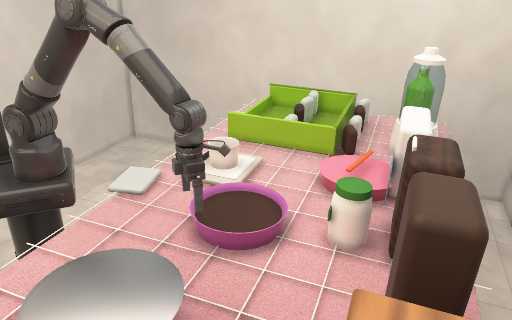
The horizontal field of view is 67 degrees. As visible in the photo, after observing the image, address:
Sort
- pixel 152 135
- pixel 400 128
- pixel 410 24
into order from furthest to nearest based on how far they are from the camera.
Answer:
pixel 152 135
pixel 410 24
pixel 400 128

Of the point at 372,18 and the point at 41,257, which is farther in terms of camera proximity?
the point at 372,18

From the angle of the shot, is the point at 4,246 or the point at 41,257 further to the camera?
the point at 4,246

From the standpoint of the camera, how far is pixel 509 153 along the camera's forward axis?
106.67 inches

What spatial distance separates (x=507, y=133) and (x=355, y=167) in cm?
192.5

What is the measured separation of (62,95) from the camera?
297.7 centimetres

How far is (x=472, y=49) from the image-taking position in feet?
8.390

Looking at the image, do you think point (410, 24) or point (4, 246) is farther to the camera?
point (410, 24)

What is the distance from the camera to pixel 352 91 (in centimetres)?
294.2

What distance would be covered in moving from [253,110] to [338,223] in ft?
3.606

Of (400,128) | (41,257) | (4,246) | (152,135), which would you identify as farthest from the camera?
(152,135)

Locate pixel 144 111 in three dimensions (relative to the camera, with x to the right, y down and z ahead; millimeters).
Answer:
(-1068, -465, 3725)

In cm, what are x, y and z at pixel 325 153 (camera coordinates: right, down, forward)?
(30.0, -2.8, 167.6)

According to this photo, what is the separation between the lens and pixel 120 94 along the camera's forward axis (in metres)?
3.590

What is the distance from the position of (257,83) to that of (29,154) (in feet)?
7.294

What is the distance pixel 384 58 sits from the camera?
9.098 ft

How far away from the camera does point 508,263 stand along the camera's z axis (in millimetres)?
2207

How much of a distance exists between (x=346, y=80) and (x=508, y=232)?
148.3 cm

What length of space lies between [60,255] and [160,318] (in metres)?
0.505

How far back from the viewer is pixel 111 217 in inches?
46.86

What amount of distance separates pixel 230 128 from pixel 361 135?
649 mm

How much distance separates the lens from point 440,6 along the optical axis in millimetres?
2532

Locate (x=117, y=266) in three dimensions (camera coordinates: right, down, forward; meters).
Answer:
(-0.276, 0.212, 0.774)
